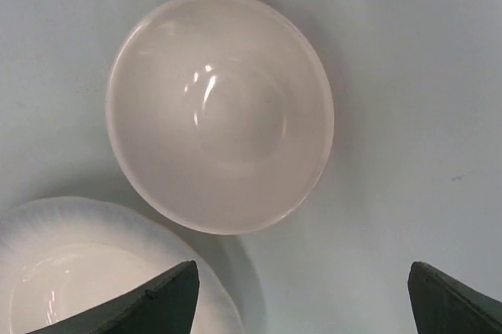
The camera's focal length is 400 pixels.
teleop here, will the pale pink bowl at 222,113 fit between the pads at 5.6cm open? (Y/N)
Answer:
N
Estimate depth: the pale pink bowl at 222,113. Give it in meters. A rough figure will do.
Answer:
I'd say 0.24m.
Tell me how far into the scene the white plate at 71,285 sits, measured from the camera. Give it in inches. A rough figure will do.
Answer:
Looks like 12in.
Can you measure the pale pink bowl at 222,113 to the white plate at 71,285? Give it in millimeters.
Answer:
Straight line: 176mm.
